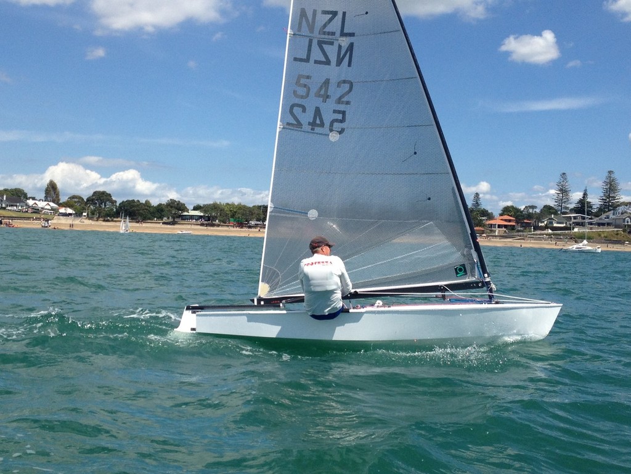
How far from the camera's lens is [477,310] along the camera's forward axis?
7.41 m

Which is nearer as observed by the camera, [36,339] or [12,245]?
[36,339]

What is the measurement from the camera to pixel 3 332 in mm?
7922

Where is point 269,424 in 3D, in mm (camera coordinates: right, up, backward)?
(-411, -1675, -5008)

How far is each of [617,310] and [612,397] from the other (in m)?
7.67

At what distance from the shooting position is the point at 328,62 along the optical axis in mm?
7785

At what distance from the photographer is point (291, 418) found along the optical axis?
5.14 m

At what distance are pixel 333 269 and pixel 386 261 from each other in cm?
134

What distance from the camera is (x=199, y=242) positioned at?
163ft

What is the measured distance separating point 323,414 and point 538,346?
4.27m

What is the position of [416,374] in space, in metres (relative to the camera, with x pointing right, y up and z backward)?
(1.20, -1.62, -6.61)

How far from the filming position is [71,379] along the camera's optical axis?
6023mm

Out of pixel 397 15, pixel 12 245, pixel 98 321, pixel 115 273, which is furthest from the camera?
pixel 12 245

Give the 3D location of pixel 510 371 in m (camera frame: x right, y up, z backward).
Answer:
(2.40, -1.66, -6.89)

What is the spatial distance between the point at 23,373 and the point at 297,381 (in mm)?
3040

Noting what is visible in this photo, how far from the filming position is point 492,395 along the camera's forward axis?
5.96 metres

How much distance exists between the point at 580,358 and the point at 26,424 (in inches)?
268

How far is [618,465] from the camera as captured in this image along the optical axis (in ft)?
14.4

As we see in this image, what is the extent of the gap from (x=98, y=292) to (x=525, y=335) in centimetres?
933

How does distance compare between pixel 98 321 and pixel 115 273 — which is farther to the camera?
pixel 115 273

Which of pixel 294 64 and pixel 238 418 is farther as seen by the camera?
pixel 294 64

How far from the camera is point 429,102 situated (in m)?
7.66

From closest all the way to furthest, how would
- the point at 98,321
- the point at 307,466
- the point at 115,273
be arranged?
1. the point at 307,466
2. the point at 98,321
3. the point at 115,273
